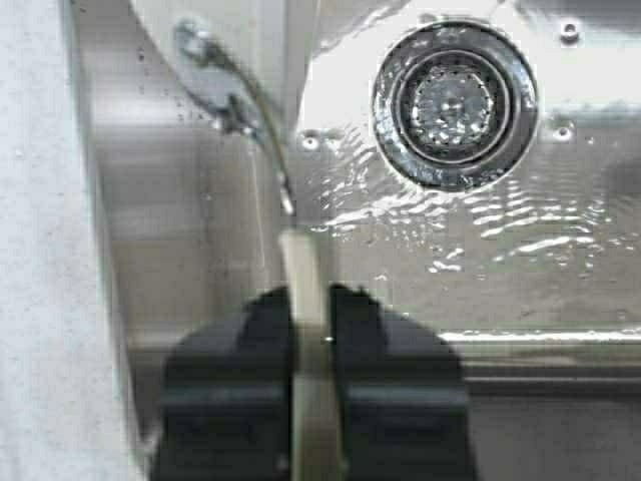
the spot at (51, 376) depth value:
321 mm
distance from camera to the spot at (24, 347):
322 mm
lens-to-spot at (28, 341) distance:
320 mm
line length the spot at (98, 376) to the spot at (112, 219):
76 mm
